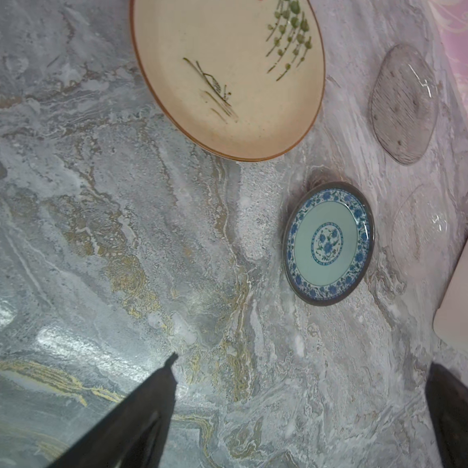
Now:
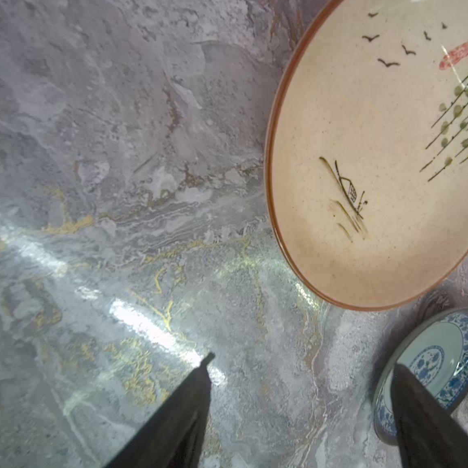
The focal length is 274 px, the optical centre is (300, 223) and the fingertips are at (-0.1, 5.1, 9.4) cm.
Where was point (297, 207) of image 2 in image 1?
[172, 89]
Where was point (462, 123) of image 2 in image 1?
[288, 38]
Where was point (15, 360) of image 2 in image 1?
out of view
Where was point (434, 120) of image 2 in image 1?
[266, 36]
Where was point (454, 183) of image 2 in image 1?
[296, 81]
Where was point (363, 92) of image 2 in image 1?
[204, 14]
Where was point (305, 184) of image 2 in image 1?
[176, 76]
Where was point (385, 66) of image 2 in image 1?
out of view
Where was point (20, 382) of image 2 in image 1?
out of view
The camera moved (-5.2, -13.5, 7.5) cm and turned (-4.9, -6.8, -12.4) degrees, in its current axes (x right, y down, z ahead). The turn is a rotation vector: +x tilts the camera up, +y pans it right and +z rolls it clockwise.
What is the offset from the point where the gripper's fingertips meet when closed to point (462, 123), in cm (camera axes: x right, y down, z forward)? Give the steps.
In image 1: (288, 38)
Lens distortion: small, but non-square pixels can throw off triangulation
Depth by eye ≈ 19.4 cm
Right of the camera ≈ 11.5 cm
Down from the camera ≈ -6.6 cm
From the fingertips = (right, down, depth) − fingertips = (11.5, -6.6, 19.4) − (-0.1, 5.1, 9.4) = (11.6, -11.7, 10.0) cm
Is that point where the fingertips would close? no
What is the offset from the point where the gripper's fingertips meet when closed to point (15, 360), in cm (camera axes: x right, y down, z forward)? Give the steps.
In image 1: out of view, so can't triangulate
Depth by eye ≈ 13.3 cm
Right of the camera ≈ -13.9 cm
Down from the camera ≈ 6.2 cm
From the fingertips = (right, down, depth) − fingertips = (-13.9, 6.2, 13.3) − (-0.1, 5.1, 9.4) = (-13.8, 1.1, 3.9) cm
Is that point where the fingertips would close? no
